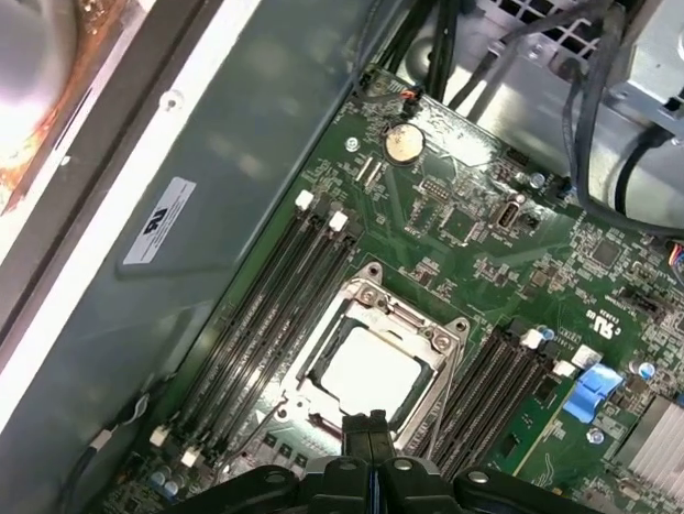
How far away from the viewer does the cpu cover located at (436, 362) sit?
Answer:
Approximately 229mm.
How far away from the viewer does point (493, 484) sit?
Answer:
Approximately 102mm.
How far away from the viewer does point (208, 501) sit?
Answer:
Approximately 93mm.
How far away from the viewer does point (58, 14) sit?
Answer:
Approximately 249mm.
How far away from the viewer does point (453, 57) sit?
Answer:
Approximately 253mm.
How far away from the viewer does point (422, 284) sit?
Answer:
Approximately 236mm.
